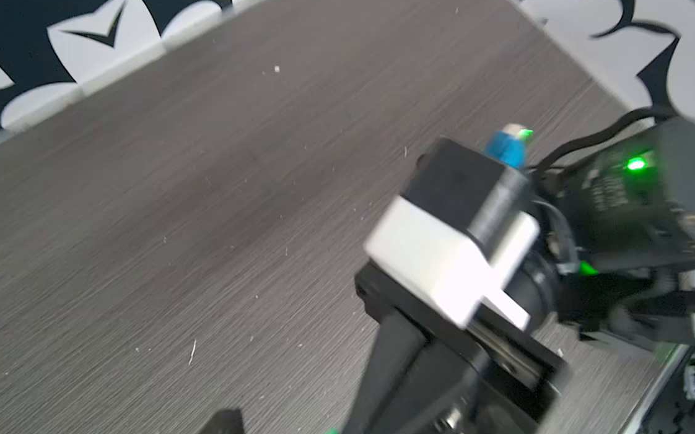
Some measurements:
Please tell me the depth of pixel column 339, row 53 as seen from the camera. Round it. 24 inches
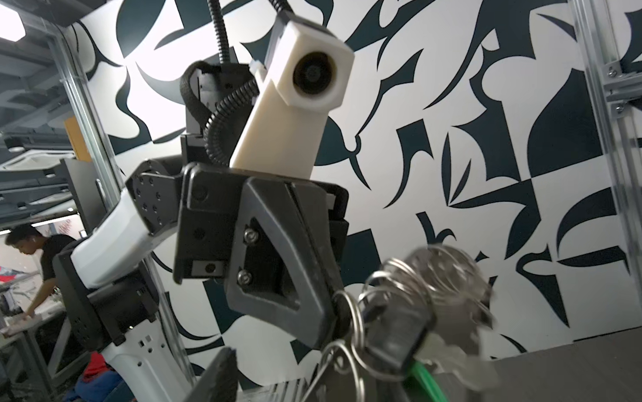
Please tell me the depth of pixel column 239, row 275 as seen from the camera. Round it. 6 inches
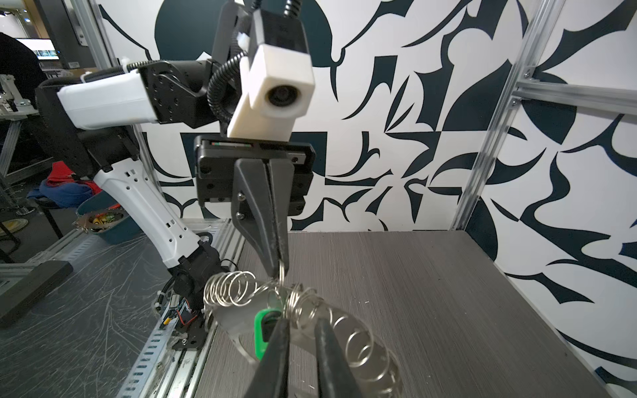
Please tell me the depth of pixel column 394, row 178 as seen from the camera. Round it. 28 inches
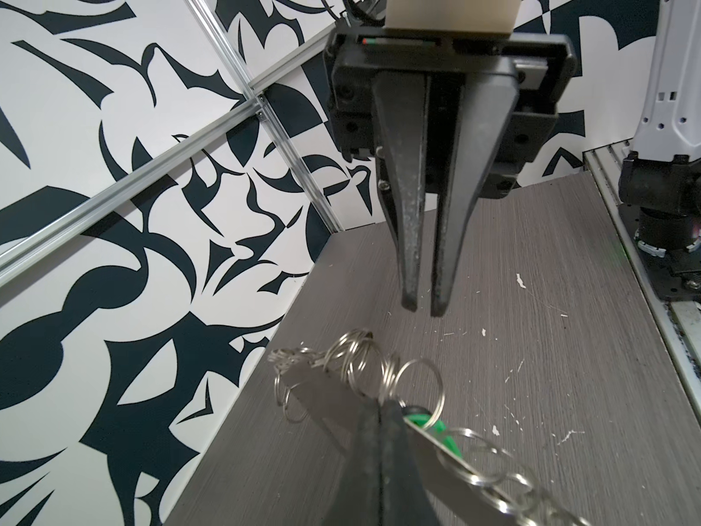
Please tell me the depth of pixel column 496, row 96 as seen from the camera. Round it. 4 inches
